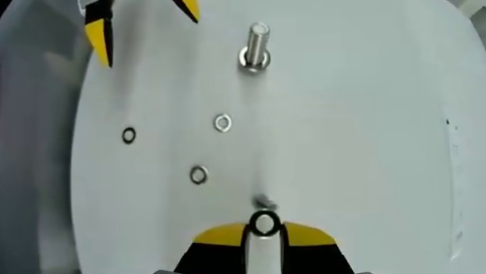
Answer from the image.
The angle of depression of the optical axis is 77°.
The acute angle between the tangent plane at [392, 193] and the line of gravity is 90°.
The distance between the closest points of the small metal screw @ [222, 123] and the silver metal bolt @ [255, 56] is 0.052 m.
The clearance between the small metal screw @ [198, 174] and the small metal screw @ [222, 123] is 0.042 m.
